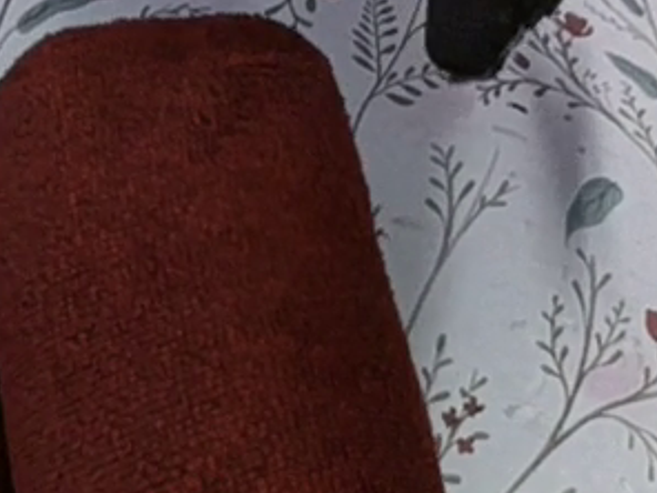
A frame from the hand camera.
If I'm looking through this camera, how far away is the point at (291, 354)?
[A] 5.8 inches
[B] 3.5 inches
B
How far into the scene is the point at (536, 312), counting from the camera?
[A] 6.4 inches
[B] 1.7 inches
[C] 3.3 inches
A
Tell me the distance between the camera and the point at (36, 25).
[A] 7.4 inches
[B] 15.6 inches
A
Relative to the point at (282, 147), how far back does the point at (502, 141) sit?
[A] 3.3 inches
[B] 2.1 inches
A
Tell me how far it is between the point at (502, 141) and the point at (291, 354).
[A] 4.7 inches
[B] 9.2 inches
A
